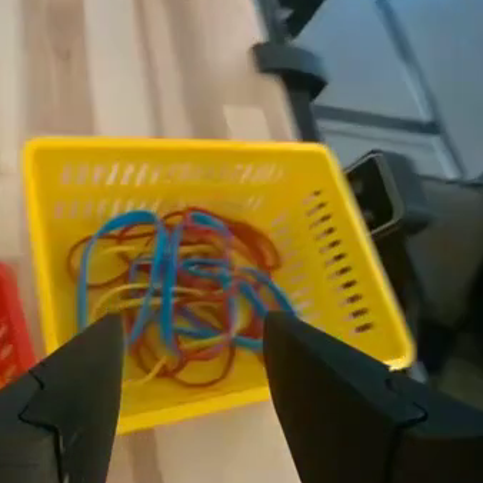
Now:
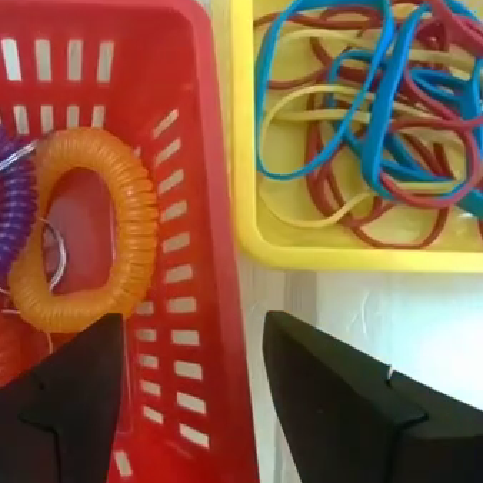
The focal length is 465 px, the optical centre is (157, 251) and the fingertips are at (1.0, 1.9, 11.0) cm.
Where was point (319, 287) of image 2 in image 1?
[159, 447]
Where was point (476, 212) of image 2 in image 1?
[251, 348]
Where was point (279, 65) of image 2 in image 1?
[96, 270]
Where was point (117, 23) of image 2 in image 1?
out of view
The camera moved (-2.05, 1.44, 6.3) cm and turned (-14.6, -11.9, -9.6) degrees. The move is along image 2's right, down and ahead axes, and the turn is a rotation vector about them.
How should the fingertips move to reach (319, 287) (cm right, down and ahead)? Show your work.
In image 1: (159, 447)
Lens distortion: small
Without the rotation = (159, 447) rotated by (14.6, 11.9, 9.6) degrees = (232, 326)
Parallax in x = 232 - 319 = -87 px
Pixels from centre = 232 - 157 = 75 px
Depth = (focal length * move right - pixels from centre * move ahead) / parallax = (465 * (-2.05) - 75 * 6.3) / (-87) = (-953.25 - 472.5) / (-87) = -1425.75 / (-87) = 16.4 cm
Right of the camera = (x - centre x) * depth / focal length = (319 - 157) * 16.4 / 465 = 5.7 cm
Down from the camera = (y - centre y) * depth / focal length = (287 - 251) * 16.4 / 465 = 1.3 cm
Offset = (right, down, depth) - fingertips = (5.7, 1.3, 16.4) - (1.0, 1.9, 11.0) = (4.7, -0.6, 5.4) cm
Between the fingers? no
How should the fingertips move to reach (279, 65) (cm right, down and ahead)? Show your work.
In image 1: (96, 270)
Lens distortion: small
Without the rotation = (96, 270) rotated by (14.6, 11.9, 9.6) degrees = (201, 148)
Parallax in y = 148 - 65 = 83 px
Pixels from centre = 148 - 251 = -103 px
Depth = (focal length * move down - pixels from centre * move ahead) / parallax = (465 * 1.44 - (-103) * 6.3) / 83 = (669.6 - (-648.9)) / 83 = 1318.5 / 83 = 15.9 cm
Right of the camera = (x - centre x) * depth / focal length = (279 - 157) * 15.9 / 465 = 4.2 cm
Down from the camera = (y - centre y) * depth / focal length = (65 - 251) * 15.9 / 465 = -6.4 cm
Offset = (right, down, depth) - fingertips = (4.2, -6.4, 15.9) - (1.0, 1.9, 11.0) = (3.2, -8.3, 4.9) cm
Between the fingers? no
